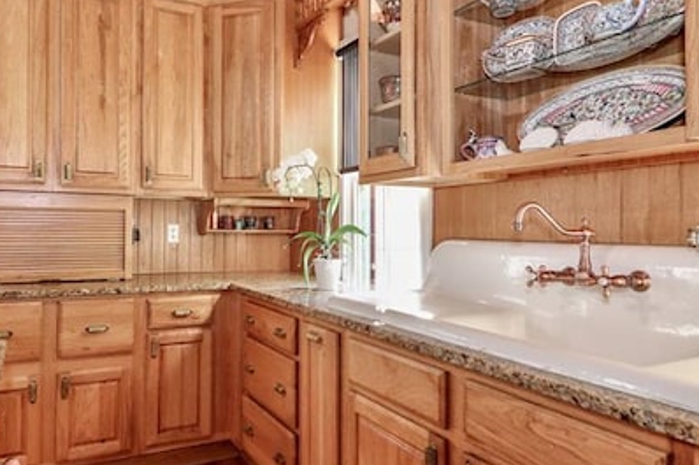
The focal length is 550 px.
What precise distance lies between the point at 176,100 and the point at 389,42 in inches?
51.7

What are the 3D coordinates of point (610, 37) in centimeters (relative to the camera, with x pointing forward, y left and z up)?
(150, -67, 51)

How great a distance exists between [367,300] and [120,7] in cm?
202

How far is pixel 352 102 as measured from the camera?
2.99 metres

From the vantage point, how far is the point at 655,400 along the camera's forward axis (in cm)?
94

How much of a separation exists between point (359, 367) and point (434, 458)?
1.27 ft

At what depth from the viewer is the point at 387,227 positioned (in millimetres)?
2587

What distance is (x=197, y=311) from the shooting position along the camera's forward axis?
2.57 m

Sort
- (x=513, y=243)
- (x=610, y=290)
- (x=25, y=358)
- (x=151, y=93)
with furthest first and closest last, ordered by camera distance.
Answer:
(x=151, y=93) → (x=25, y=358) → (x=513, y=243) → (x=610, y=290)

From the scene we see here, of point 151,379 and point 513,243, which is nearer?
point 513,243

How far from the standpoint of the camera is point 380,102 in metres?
2.07

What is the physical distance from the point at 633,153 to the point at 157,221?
2.39m

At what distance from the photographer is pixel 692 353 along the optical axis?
1.28 meters

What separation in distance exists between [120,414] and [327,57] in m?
2.13

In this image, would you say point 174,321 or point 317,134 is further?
point 317,134

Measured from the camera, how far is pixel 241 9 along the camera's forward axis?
2889 mm

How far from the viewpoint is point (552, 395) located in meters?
1.06

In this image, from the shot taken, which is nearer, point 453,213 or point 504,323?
point 504,323

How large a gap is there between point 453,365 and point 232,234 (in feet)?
7.06

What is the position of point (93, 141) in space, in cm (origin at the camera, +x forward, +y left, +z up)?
(259, 128, 46)

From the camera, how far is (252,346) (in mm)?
2470

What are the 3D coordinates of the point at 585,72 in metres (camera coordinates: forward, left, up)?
(1.65, -0.67, 0.46)

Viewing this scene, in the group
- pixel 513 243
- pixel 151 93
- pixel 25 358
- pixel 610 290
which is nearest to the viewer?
pixel 610 290
